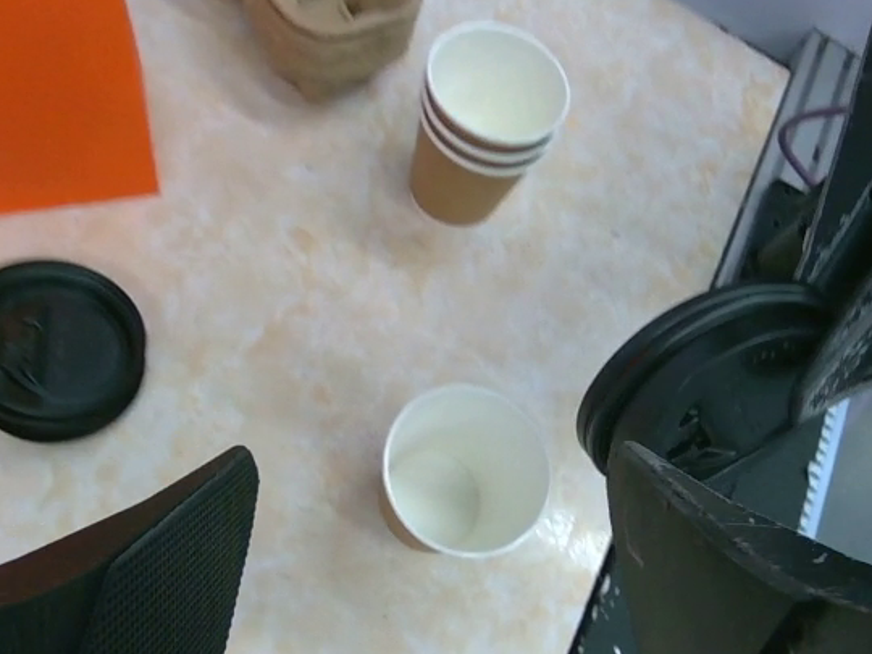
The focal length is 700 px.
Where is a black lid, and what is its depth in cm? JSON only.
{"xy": [46, 330], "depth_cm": 37.1}
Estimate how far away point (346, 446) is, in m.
0.432
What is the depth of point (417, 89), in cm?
54.7
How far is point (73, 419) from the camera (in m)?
0.360
